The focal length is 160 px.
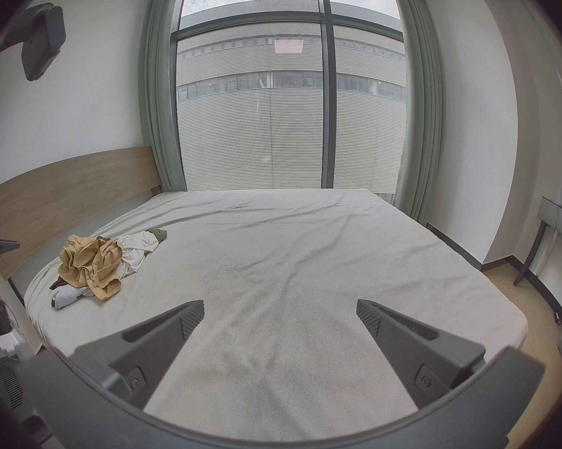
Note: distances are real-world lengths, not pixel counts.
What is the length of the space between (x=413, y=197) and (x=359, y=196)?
2.169 ft

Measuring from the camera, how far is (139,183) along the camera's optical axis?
1.10 meters

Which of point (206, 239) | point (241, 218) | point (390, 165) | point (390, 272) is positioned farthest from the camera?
point (390, 165)

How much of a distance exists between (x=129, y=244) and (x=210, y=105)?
52.63 inches

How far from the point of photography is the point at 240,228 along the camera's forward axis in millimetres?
733

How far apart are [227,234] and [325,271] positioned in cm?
43.2

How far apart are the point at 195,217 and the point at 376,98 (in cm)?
166.6

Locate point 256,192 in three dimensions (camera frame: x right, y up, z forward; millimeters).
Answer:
(-193, 257, 1302)

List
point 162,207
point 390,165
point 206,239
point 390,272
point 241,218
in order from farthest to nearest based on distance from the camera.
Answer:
point 390,165 → point 162,207 → point 241,218 → point 206,239 → point 390,272

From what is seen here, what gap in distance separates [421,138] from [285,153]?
1.24 meters

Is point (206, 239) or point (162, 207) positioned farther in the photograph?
point (162, 207)

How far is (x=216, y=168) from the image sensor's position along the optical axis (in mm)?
1431

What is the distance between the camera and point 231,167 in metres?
1.43

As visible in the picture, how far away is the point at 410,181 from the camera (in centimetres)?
124.4

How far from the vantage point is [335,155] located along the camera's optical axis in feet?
4.30

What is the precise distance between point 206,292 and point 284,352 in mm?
257

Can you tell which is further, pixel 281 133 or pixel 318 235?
pixel 281 133

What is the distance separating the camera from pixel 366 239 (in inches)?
24.87

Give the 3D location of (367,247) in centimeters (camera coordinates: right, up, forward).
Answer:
(32.6, -8.7, 58.3)

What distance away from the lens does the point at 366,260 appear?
1.683 feet

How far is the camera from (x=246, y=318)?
1.126 ft

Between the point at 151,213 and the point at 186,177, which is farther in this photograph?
the point at 186,177

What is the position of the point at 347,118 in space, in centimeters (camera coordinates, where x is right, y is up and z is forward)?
(55.8, 87.6, 116.5)
